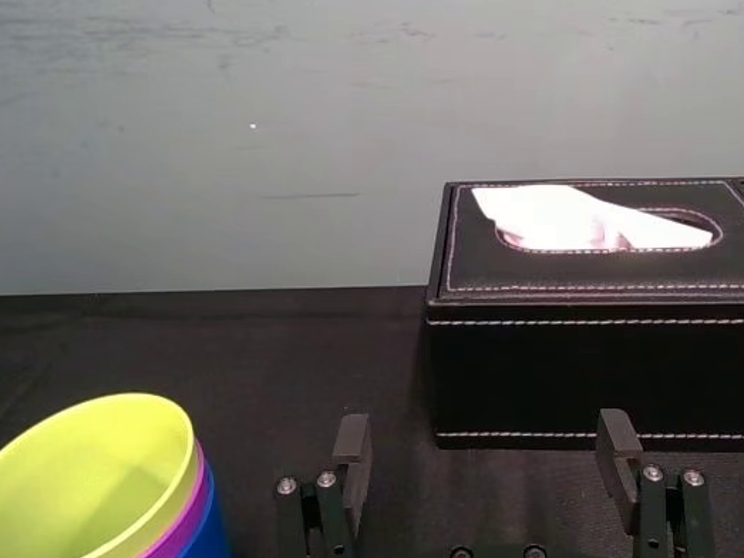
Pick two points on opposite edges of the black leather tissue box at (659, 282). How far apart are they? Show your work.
Physical size ≈ 14.9 cm
Opposite edges: (659, 180), (659, 447)
Apparent size = 447 − 180 = 267 px
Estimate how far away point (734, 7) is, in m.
0.536
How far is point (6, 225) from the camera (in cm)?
71.4
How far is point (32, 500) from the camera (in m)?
0.180
